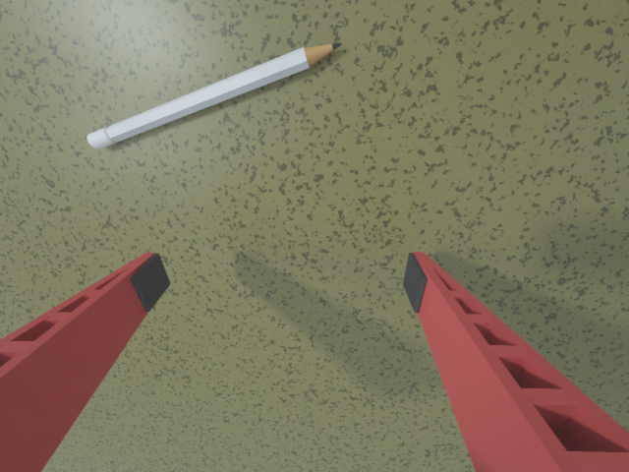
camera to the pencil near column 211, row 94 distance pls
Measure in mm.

Roughly 106 mm from the viewpoint.

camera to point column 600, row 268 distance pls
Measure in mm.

Roughly 120 mm from the viewpoint.

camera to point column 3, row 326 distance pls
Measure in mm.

Roughly 189 mm from the viewpoint.

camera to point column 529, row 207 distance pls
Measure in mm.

Roughly 114 mm from the viewpoint.

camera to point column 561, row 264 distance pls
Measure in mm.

Roughly 121 mm from the viewpoint.

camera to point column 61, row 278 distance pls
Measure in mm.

Roughly 164 mm from the viewpoint.

